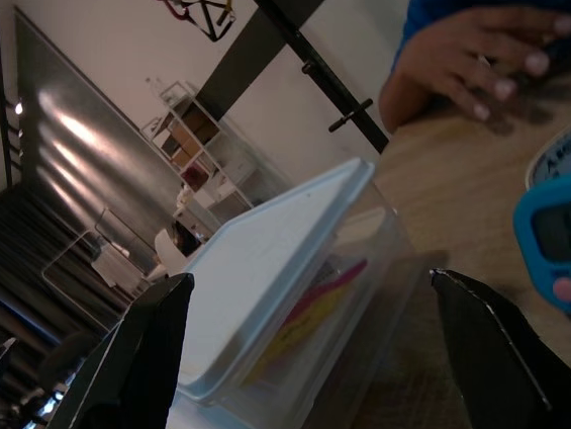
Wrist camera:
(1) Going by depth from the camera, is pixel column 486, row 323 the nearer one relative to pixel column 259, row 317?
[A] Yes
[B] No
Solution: [A] Yes
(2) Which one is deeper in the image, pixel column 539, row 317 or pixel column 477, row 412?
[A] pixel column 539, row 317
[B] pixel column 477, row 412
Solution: [A] pixel column 539, row 317
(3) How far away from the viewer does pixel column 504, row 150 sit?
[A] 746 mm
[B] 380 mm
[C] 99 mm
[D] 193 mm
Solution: [B] 380 mm
